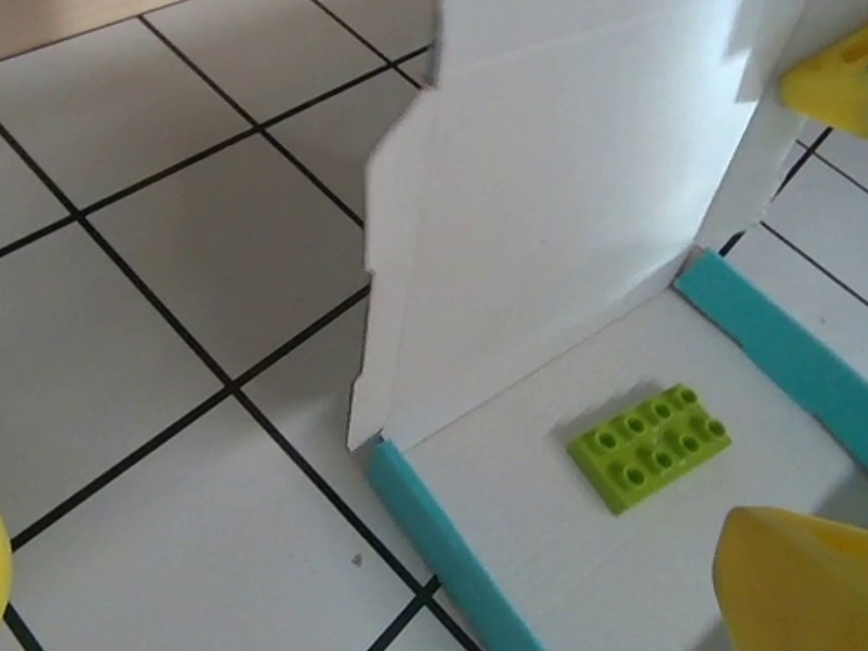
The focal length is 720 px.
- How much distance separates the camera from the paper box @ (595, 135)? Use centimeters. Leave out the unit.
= 22.3
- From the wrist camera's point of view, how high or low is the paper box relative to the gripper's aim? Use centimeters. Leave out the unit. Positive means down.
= -1.4
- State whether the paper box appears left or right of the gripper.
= right
